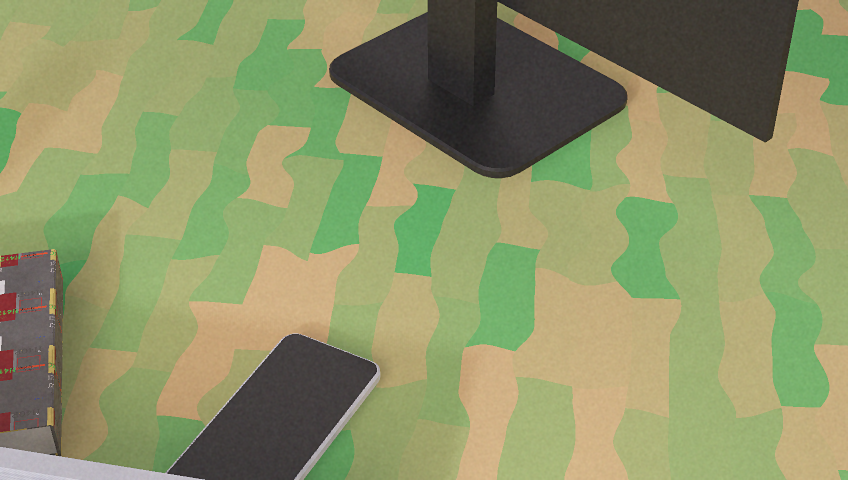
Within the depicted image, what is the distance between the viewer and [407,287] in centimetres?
99.9

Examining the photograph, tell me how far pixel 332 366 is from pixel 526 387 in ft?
0.426

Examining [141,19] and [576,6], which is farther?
[141,19]

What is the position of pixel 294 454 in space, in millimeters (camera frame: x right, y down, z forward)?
(-81, 134, 870)

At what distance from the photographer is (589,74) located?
1.188 meters

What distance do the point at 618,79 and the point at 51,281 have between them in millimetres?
515

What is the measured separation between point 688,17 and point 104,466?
1.625 ft

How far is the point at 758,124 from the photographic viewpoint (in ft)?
3.154

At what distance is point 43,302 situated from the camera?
947mm

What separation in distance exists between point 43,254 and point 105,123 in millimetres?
202

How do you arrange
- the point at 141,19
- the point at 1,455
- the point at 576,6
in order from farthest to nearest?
the point at 141,19
the point at 576,6
the point at 1,455

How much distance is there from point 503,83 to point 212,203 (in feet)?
0.899

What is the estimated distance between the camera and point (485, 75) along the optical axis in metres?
1.145

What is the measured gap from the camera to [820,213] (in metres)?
1.059

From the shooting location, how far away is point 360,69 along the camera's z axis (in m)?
1.196

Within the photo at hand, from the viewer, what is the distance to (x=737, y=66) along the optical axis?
952 millimetres

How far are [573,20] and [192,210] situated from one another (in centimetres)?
32.5

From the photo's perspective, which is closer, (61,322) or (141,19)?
(61,322)

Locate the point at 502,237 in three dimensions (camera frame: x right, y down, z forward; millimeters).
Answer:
(59, -2, 1040)

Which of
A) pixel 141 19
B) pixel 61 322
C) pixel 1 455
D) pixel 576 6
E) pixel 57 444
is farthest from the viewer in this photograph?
pixel 141 19

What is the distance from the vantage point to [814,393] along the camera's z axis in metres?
0.917

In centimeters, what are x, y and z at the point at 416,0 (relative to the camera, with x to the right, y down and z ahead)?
(-0.7, -22.4, 130.2)
